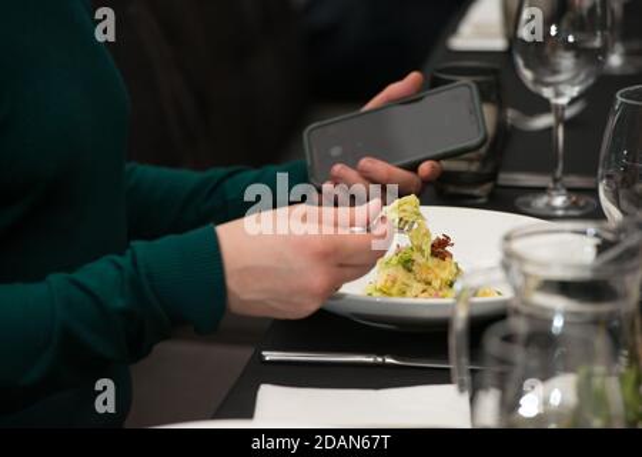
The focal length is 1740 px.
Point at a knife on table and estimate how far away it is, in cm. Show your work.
Position in the image: (358, 360)
Endpoints: (261, 354), (481, 369)
Apparent size = sqrt((481 - 261)^2 + (369 - 354)^2) = 221 px
True size ≈ 17.1 cm
Depth = focal length * true size / apparent size = 1740 * 17.1 / 221 = 134.6 cm
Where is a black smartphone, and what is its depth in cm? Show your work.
Position in the image: (400, 132)
Endpoints: (306, 153), (482, 113)
Apparent size = sqrt((482 - 306)^2 + (153 - 113)^2) = 180 px
True size ≈ 17.3 cm
Depth = focal length * true size / apparent size = 1740 * 17.3 / 180 = 167.2 cm
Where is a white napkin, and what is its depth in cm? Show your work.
Position in the image: (365, 407)
Endpoints: (257, 404), (468, 410)
Apparent size = sqrt((468 - 257)^2 + (410 - 404)^2) = 211 px
True size ≈ 15.2 cm
Depth = focal length * true size / apparent size = 1740 * 15.2 / 211 = 125.3 cm
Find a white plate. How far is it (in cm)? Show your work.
Position in the image: (464, 250)
Endpoints: (353, 319), (535, 219)
Apparent size = sqrt((535 - 353)^2 + (319 - 219)^2) = 208 px
True size ≈ 18.1 cm
Depth = focal length * true size / apparent size = 1740 * 18.1 / 208 = 151.4 cm
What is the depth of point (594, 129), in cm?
200.9
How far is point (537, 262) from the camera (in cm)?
102.8
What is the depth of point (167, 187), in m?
1.815
